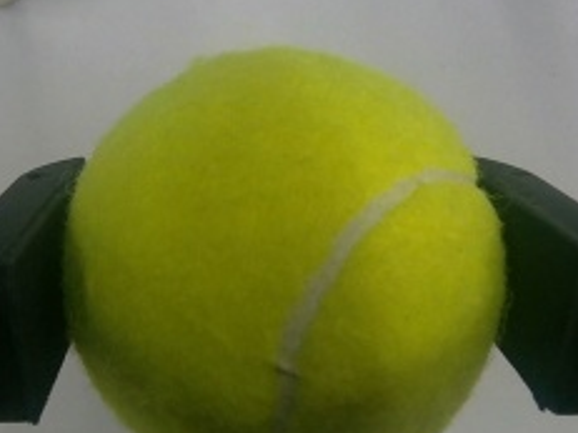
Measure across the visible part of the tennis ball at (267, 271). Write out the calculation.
True size ≈ 6.3 cm
Edges: (66, 271), (501, 271)
Size in the image = 501 - 66 = 435 px
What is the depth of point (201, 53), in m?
0.207
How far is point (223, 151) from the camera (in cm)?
7.0
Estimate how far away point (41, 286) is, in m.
0.077
